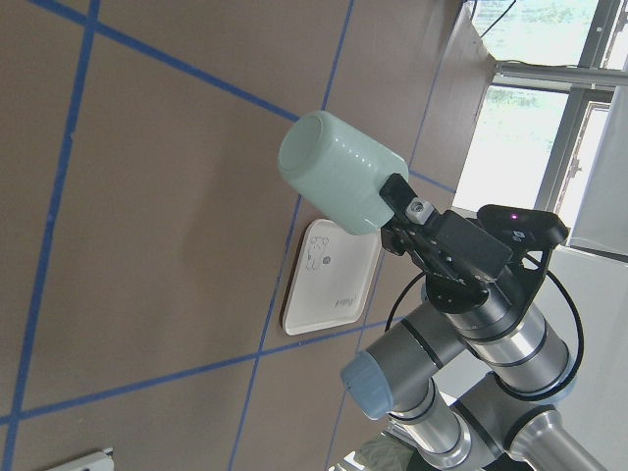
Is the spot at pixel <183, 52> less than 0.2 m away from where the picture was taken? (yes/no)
no
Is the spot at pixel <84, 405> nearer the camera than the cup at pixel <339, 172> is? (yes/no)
no
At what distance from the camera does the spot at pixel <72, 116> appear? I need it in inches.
17 in
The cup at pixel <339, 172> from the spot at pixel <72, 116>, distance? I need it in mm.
272 mm
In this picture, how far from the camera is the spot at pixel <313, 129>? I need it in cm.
36 cm
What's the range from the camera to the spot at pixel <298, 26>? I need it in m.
0.65 m
